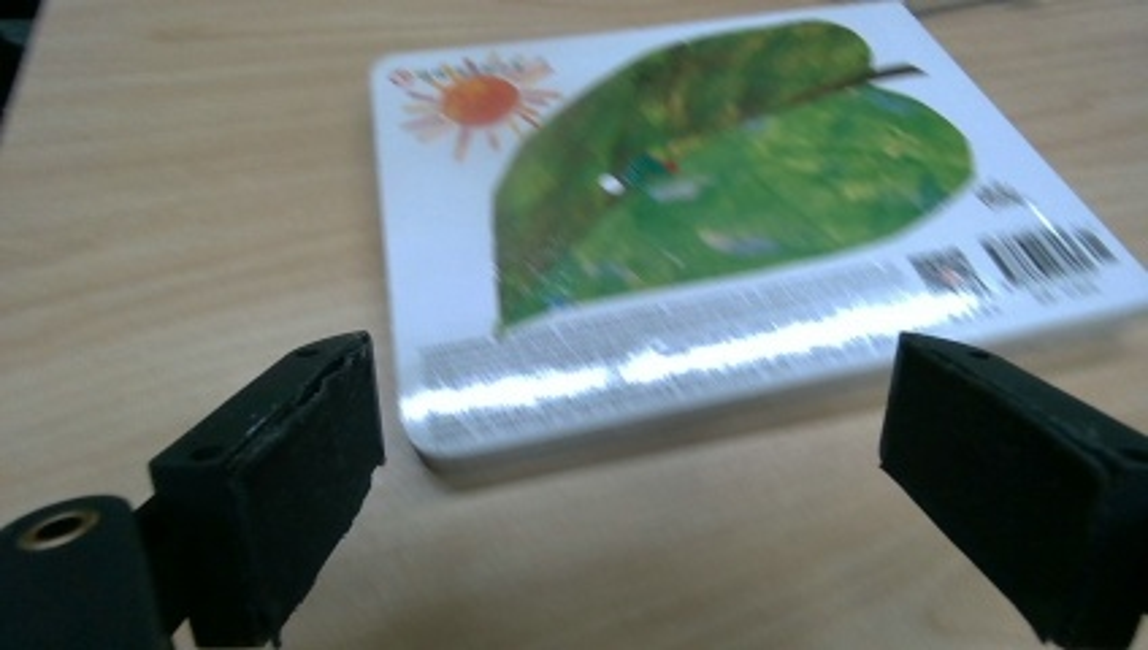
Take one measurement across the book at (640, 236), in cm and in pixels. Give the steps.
Physical size ≈ 18.3 cm
Edge pixels: (389, 264), (1067, 189)
Size in the image = √((1067 − 389)² + (264 − 189)²) = 682 px
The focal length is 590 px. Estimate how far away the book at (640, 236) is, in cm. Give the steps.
Distance = focal length × physical size ÷ size in the image = 590 × 18.3 ÷ 682 = 15.8 cm
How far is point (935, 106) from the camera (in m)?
0.175
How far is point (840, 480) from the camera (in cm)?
13.1
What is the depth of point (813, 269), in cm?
14.5
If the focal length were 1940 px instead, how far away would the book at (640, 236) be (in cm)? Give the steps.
Distance = focal length × physical size ÷ size in the image = 1940 × 18.3 ÷ 682 = 52.1 cm
